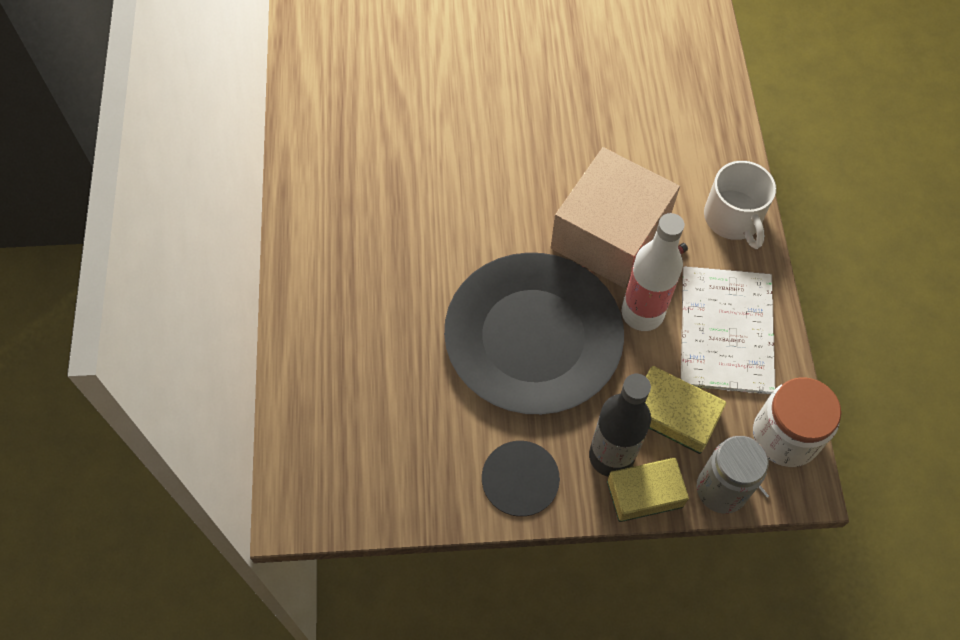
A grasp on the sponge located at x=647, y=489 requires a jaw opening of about 0.06 metres.
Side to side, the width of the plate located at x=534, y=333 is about 0.24 metres.
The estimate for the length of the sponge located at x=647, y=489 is 0.09 metres.
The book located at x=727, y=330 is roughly 0.12 metres across.
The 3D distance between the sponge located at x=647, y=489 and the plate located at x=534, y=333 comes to 0.27 metres.
